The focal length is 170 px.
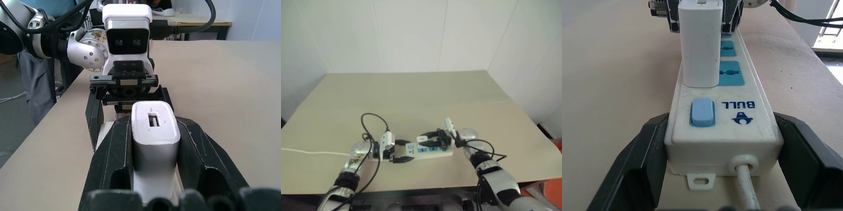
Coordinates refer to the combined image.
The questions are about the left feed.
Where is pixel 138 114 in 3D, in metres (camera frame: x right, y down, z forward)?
(0.000, 0.005, 0.091)

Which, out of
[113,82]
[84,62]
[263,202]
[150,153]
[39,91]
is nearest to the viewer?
[263,202]

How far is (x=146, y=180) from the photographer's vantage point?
0.087 meters

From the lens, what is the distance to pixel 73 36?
10.44 inches

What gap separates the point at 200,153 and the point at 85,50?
0.828ft

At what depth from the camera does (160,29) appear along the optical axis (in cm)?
18.0

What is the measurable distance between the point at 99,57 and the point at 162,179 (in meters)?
0.229

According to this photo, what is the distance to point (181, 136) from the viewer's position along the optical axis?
0.257ft

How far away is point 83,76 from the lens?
0.371m

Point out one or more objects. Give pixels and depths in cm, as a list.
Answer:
- white charger (154,131): 7.9 cm

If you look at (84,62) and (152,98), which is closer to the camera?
(152,98)

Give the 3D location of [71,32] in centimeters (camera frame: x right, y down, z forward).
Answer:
(-10.2, -11.2, 26.4)

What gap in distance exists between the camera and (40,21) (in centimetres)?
25.2

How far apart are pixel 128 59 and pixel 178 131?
0.134 m

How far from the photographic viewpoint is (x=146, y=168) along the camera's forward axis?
82 mm

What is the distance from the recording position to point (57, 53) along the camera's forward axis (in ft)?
0.901

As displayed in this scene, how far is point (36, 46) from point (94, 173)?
10.84 inches

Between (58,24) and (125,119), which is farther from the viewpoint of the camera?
(58,24)
